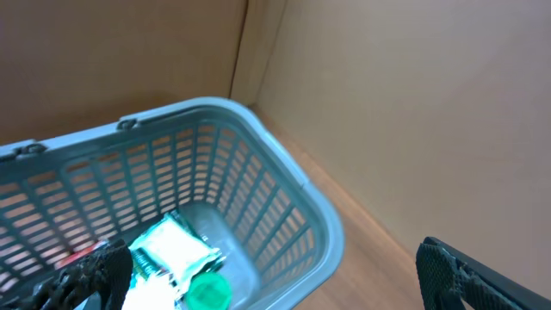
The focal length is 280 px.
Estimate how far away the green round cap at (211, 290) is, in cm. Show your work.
Actual span ≈ 6.7 cm
Opposite edges: (188, 290), (231, 290)
Span in the image = 231 - 188 = 43 px
Depth = focal length * actual span / span in the image = 280 * 6.7 / 43 = 43.6 cm
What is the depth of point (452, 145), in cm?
50.7
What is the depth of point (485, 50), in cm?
41.6
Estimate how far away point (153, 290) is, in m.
0.433
